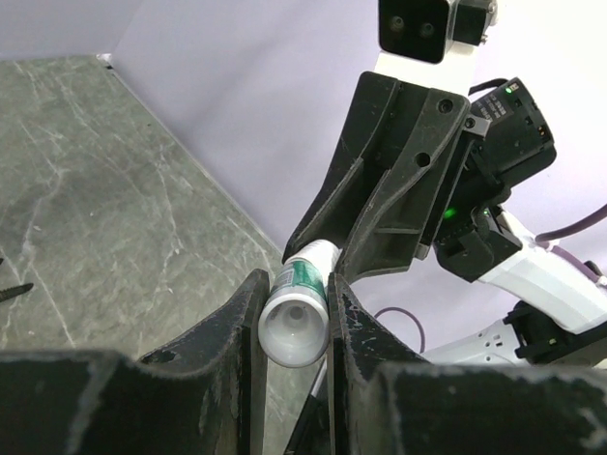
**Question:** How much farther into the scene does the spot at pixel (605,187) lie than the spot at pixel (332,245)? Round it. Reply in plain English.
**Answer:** The gap is 50 cm.

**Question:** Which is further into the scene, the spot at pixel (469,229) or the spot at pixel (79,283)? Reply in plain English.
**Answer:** I think the spot at pixel (79,283).

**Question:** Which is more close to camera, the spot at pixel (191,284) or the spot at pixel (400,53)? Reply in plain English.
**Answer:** The spot at pixel (400,53), it seems.

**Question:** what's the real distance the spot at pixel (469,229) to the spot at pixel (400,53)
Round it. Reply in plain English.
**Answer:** 15 cm

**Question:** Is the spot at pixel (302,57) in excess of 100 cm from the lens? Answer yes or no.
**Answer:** No

